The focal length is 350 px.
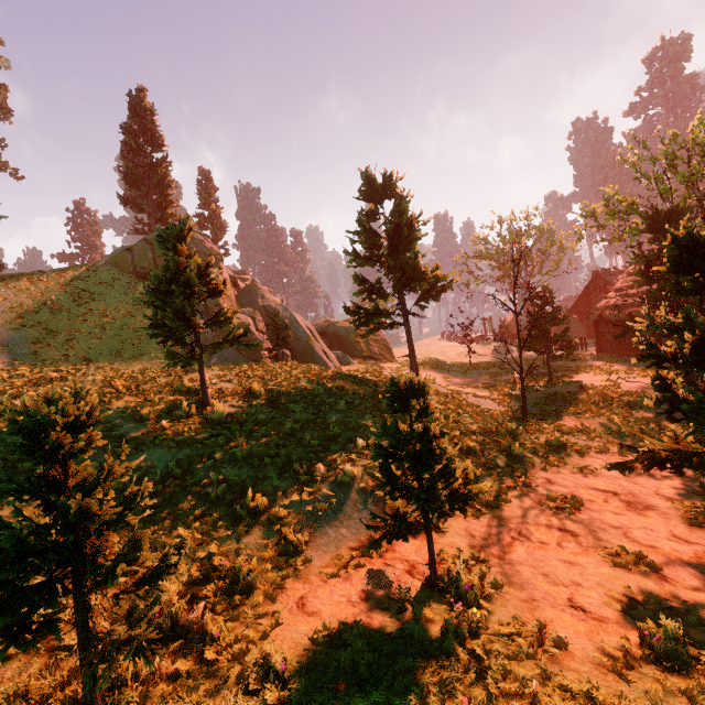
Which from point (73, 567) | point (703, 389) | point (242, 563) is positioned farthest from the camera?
point (703, 389)

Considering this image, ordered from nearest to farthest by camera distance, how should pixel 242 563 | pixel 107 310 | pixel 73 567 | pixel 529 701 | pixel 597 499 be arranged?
pixel 529 701 → pixel 73 567 → pixel 242 563 → pixel 597 499 → pixel 107 310

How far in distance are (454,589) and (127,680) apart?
4.58 metres

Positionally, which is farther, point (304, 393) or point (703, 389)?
point (304, 393)

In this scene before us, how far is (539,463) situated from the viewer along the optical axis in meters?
11.4

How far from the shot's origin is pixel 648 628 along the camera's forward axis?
459 centimetres

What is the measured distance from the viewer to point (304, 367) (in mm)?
19469

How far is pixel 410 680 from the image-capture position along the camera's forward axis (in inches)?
154

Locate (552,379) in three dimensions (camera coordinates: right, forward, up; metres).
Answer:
(12.50, 22.03, -1.69)

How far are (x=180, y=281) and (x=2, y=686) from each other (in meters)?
9.45

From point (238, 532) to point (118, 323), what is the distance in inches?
771

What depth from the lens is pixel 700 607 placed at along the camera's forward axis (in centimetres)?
530

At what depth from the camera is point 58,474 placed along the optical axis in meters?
4.05

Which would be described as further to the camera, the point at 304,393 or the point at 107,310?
the point at 107,310

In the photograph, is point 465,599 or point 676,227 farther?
point 676,227

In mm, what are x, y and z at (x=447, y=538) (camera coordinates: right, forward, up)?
(2019, 7469, -3933)

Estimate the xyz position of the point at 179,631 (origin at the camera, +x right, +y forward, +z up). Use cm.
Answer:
(-253, 514, -408)

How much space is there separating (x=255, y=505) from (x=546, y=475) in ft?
28.0

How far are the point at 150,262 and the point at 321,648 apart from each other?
1049 inches

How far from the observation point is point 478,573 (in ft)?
20.0

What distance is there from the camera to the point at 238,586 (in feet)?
19.5

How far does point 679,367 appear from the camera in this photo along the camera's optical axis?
5895 millimetres

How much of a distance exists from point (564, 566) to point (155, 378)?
1463 cm
